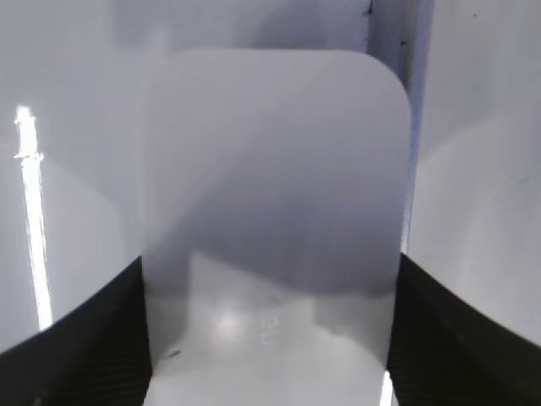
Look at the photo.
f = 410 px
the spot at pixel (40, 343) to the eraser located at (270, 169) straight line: 5.6cm
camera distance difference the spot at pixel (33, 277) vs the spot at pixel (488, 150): 2.5cm
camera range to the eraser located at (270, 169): 9.5cm
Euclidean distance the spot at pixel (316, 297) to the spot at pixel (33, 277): 13.0cm
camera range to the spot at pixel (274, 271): 9.9cm
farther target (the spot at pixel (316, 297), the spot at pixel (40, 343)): the spot at pixel (316, 297)
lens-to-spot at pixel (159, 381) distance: 10.4cm
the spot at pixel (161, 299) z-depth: 10.0cm
